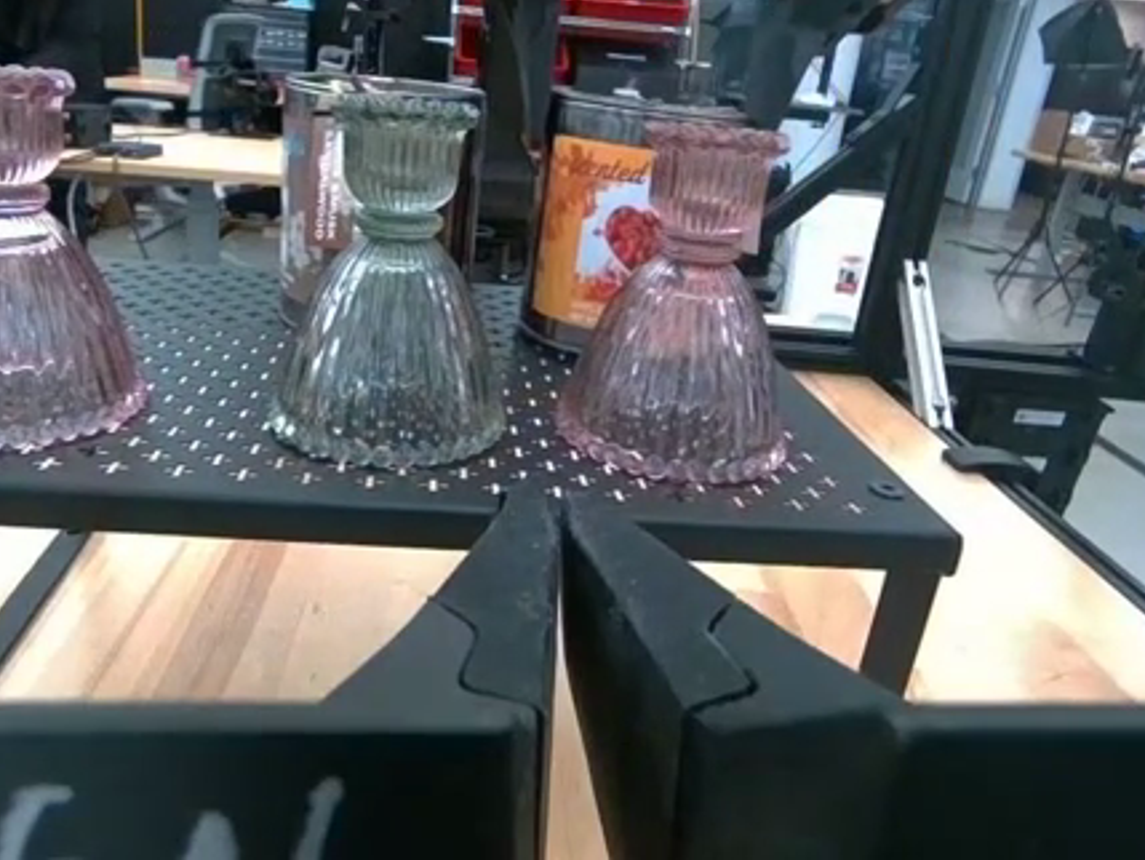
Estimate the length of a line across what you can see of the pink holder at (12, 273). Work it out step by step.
Real span ≈ 9.5 cm
Edge pixels: (13, 65), (13, 450)
Span in the image = 450 − 65 = 385 px
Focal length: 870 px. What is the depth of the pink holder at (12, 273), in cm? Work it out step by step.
Depth = focal length × real span / span in the image = 870 × 9.5 / 385 = 21.5 cm
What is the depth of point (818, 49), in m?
0.332
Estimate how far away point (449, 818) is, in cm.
3.5
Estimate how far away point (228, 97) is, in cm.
241.5
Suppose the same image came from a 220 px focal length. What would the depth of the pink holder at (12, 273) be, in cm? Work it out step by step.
Depth = focal length × real span / span in the image = 220 × 9.5 / 385 = 5.4 cm
